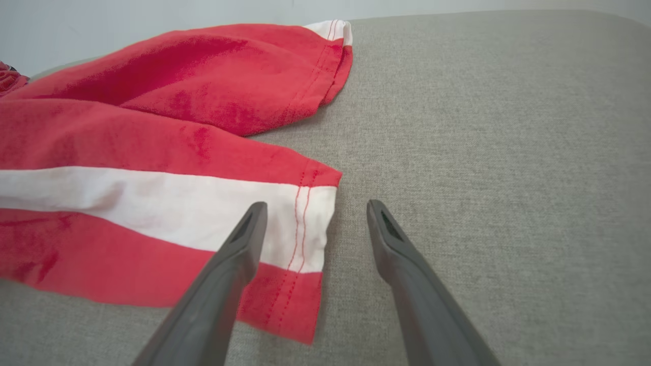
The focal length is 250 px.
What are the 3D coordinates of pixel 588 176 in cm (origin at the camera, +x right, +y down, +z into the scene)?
(13.7, -1.3, 12.5)

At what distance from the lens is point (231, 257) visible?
0.081 metres

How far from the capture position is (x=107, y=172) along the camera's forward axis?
5.43 inches

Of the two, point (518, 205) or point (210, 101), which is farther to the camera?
point (210, 101)

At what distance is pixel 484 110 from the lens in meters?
0.162

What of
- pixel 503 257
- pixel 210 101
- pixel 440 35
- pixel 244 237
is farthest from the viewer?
pixel 440 35

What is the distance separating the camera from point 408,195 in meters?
0.134

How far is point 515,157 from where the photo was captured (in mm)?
138

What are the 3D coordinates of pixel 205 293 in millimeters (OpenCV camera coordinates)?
(-33, 25, 68)

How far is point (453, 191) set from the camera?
132 millimetres

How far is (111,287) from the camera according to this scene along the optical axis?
12.7 centimetres

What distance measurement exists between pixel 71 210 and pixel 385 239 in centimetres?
17.9

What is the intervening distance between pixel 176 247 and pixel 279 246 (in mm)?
58

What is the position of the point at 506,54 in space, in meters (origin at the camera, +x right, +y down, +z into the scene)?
(0.152, -0.124, 0.206)

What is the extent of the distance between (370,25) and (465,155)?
0.227m

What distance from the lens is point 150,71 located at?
0.554ft

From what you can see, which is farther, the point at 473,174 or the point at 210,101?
the point at 210,101

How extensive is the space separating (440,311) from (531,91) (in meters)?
0.189

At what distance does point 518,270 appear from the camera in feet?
0.352

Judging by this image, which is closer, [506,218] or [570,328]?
[570,328]

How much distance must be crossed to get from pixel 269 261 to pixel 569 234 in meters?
0.139

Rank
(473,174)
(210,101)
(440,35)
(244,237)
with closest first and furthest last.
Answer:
1. (244,237)
2. (473,174)
3. (210,101)
4. (440,35)

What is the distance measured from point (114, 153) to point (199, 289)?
0.123 metres
